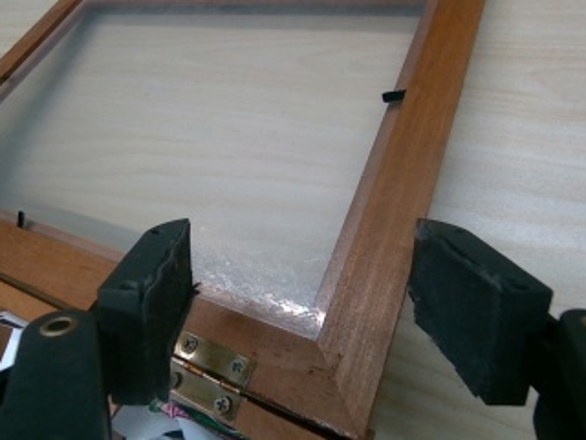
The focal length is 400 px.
The z-distance from the camera to pixel (x=268, y=396) is 3.8 inches.
The camera is separated from pixel (x=255, y=407) by 3.8 inches.
The 3D distance between pixel (x=268, y=396) and pixel (x=233, y=21) comes to 8.1 inches.
The distance from the camera to pixel (x=332, y=39) is 7.9 inches.
The photo places pixel (x=308, y=305) at a depth of 6.1 inches.
Pixel (x=233, y=21) has a depth from the camera of 8.9 inches.
Along the camera's viewing axis, pixel (x=359, y=132) is 7.0 inches out.
Relative to the camera, pixel (x=215, y=259) sits at a depth of 6.8 inches.
